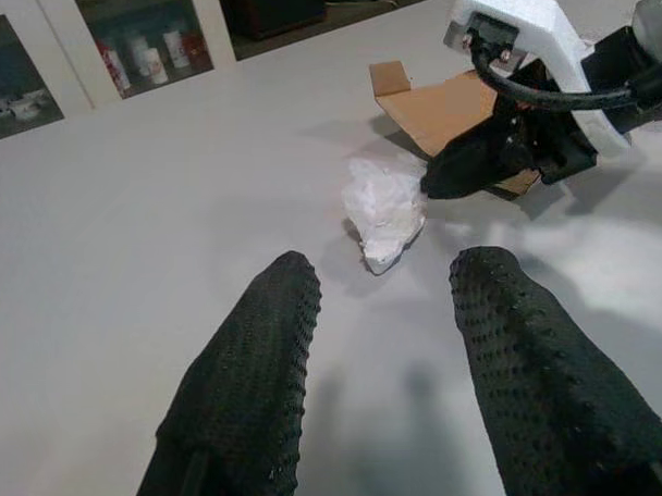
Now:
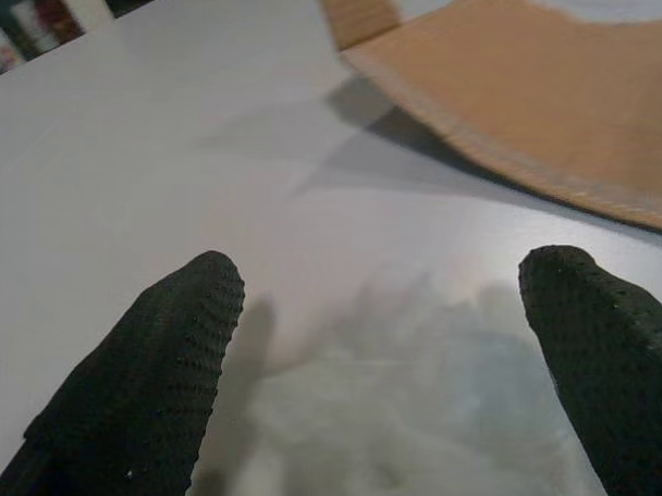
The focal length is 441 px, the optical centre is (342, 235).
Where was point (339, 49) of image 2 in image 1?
[375, 96]
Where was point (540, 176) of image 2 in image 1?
hidden
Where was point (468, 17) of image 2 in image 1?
[449, 91]
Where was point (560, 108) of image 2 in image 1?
hidden
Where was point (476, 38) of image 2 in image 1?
[449, 102]
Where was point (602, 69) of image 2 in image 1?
hidden
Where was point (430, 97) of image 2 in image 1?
[413, 123]
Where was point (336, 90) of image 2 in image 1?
[375, 118]
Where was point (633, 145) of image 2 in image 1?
hidden
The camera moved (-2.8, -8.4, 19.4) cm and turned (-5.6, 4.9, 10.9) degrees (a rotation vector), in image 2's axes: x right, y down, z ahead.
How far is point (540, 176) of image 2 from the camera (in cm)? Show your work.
Same point in image 1: hidden, so can't triangulate
Depth by eye ≈ 15.2 cm
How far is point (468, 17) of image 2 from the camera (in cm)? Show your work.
Same point in image 1: (449, 91)
Lens distortion: small
With the camera's turn undone = (449, 91) rotated by (5.6, -4.9, -10.9) degrees = (380, 30)
Shift in x = 380 - 468 = -88 px
Pixels from centre = 380 - 342 = 38 px
Depth = (focal length · move right - pixels from centre · move ahead) / shift = (441 · (-2.8) - 38 · 19.4) / (-88) = (-1234.8 - 737.2) / (-88) = -1972 / (-88) = 22.4 cm
